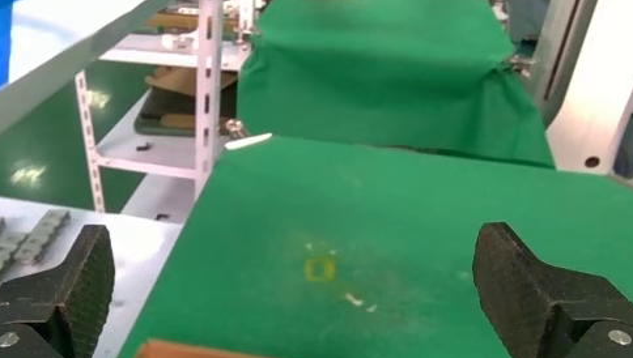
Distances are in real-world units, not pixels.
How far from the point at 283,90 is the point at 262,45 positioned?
11.3cm

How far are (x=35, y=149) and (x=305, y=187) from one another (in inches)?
75.10

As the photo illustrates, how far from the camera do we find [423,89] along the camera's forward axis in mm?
1317

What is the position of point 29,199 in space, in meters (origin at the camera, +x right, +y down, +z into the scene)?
(-1.046, 0.072, 1.968)

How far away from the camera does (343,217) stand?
0.692 m

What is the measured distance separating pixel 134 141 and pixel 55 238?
0.970 m

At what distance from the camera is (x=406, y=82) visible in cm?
130.9

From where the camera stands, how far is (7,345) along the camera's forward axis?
3.86 inches

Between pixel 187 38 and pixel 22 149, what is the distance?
3.809 feet

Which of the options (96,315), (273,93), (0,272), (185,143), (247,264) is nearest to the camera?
(96,315)

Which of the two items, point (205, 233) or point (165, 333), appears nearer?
point (165, 333)

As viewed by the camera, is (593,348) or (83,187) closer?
(593,348)

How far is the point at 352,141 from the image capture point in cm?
132.1

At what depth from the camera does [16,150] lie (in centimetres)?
222.6

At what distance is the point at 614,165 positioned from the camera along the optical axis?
2.099 meters

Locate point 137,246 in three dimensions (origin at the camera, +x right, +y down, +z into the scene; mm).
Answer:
(-253, 95, 780)

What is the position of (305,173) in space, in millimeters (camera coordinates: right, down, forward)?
(-17, -7, 771)

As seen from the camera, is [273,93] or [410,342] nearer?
[410,342]

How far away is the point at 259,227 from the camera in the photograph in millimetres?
657

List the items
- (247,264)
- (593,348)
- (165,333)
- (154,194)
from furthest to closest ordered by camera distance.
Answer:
(154,194), (247,264), (165,333), (593,348)

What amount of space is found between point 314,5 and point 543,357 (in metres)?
1.430

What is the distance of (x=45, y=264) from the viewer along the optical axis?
28.58 inches

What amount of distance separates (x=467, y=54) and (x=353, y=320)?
882mm
